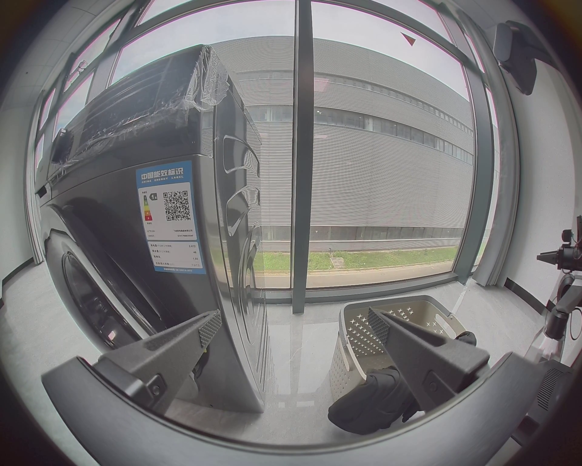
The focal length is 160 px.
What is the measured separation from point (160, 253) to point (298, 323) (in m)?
0.78

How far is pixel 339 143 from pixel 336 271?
0.71 meters

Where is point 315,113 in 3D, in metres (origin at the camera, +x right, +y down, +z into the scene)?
(0.118, -0.574, 0.641)

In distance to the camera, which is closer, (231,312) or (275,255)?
(231,312)

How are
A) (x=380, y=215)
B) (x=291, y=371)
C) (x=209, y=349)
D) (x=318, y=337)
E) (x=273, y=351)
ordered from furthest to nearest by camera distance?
(x=380, y=215), (x=318, y=337), (x=273, y=351), (x=291, y=371), (x=209, y=349)

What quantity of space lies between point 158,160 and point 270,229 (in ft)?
2.28

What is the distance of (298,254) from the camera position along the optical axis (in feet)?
2.28

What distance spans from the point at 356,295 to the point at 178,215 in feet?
3.36

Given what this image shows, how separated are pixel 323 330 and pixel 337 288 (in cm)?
30.5

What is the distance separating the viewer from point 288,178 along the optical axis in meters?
0.72

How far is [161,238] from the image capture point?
5.04 inches

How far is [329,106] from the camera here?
62.8cm

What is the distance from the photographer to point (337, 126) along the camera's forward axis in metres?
0.67

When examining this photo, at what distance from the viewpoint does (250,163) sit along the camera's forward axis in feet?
0.98

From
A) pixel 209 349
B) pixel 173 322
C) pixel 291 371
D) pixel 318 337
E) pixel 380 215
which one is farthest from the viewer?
pixel 380 215

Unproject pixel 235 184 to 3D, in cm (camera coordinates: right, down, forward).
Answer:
(-7.8, -7.0, 21.4)

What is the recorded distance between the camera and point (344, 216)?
0.81 meters

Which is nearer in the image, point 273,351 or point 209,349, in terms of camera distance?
point 209,349

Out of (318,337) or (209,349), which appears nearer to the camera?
(209,349)

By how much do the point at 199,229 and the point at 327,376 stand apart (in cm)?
69.9

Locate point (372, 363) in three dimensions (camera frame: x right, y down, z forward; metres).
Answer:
(0.336, 0.540, 0.485)

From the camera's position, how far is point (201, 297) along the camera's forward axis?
0.15 metres

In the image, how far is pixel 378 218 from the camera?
827 millimetres
